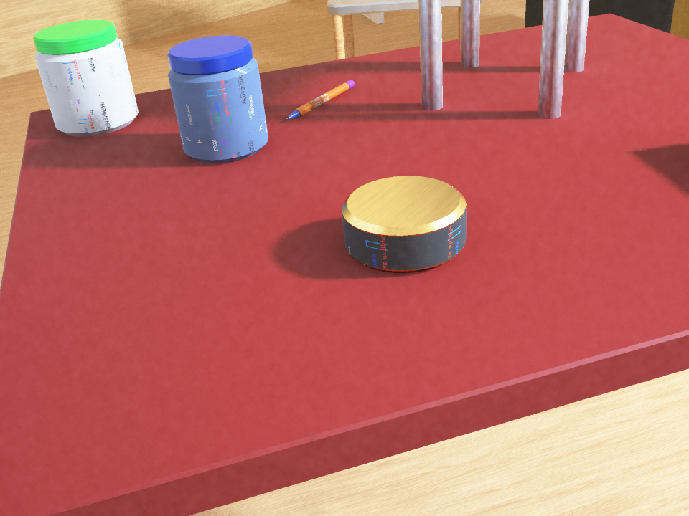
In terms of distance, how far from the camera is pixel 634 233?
51.7 centimetres

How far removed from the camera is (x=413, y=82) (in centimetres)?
83.3

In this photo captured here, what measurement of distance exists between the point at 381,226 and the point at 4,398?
0.244 meters

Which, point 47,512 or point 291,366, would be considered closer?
point 47,512

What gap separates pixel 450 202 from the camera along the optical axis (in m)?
0.503

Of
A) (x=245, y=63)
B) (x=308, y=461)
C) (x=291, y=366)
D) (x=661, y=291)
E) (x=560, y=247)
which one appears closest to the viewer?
(x=308, y=461)

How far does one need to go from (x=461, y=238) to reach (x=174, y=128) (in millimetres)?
387

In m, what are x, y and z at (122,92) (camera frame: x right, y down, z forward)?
(-0.227, -0.170, 0.766)

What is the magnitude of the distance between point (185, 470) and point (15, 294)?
228 millimetres

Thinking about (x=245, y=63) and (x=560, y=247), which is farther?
(x=245, y=63)

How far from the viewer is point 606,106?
2.376 ft

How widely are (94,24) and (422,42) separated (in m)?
0.334

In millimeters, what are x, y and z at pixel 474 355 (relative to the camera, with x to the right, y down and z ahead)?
(72, 54, 419)

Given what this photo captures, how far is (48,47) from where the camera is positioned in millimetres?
724

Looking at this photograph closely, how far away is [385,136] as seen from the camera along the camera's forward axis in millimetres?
705

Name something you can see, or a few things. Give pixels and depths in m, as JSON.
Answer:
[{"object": "pen", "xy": [321, 99], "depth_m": 0.789}, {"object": "jar", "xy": [217, 98], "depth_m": 0.645}]

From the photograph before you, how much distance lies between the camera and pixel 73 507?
350 millimetres

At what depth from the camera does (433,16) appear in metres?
0.706
